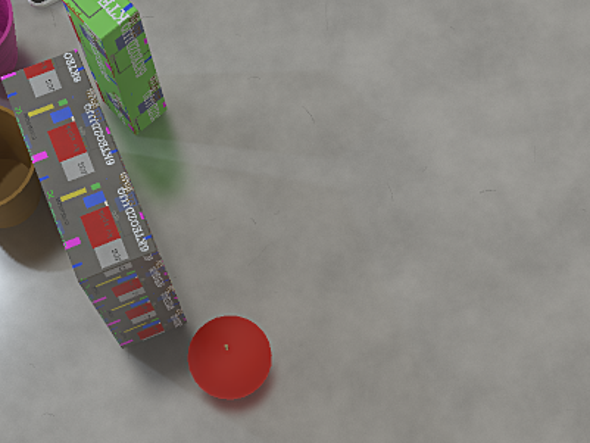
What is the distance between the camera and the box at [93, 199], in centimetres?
93
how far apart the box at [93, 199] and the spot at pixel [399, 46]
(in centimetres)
37
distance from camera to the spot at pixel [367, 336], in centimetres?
111
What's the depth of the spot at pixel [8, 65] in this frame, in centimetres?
117
